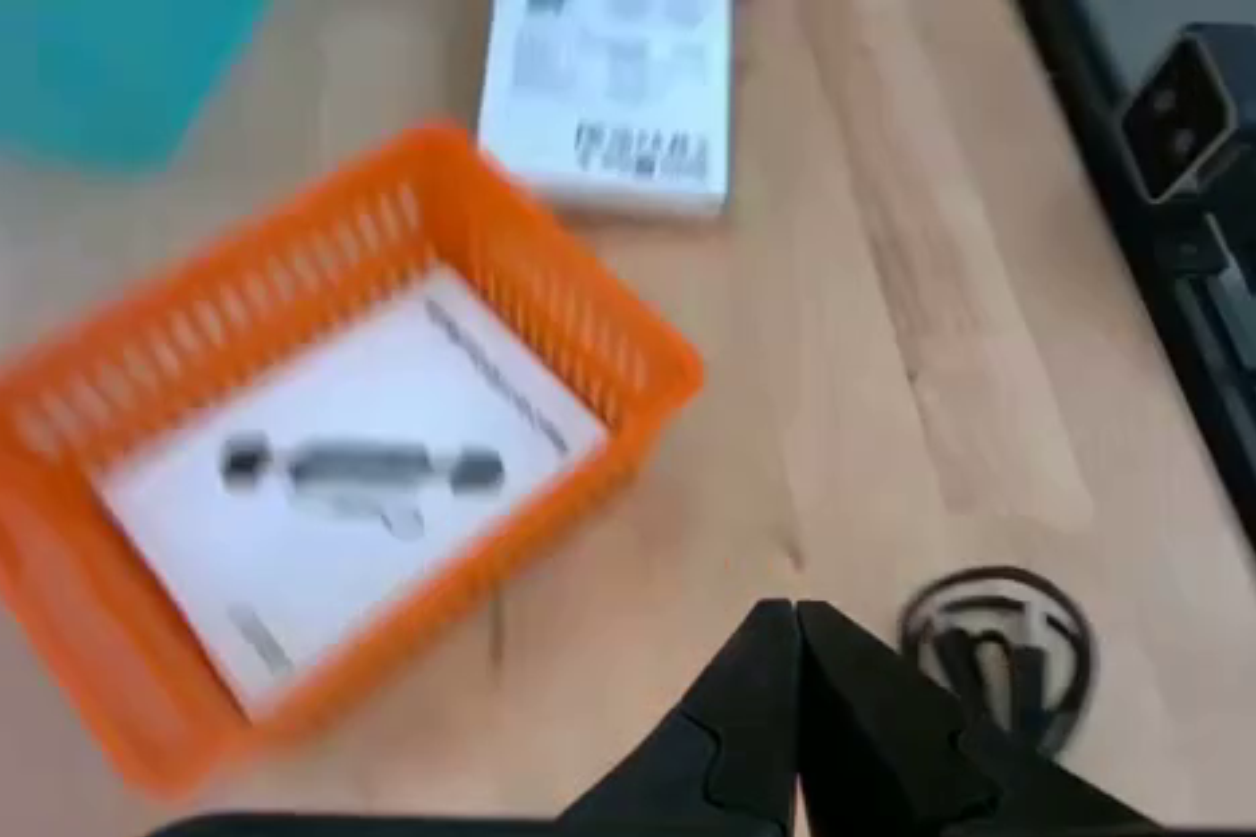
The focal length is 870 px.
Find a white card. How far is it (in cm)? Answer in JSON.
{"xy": [326, 486], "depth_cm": 23.6}
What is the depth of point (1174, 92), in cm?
28.8
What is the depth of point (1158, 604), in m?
0.259
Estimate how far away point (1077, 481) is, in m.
0.274
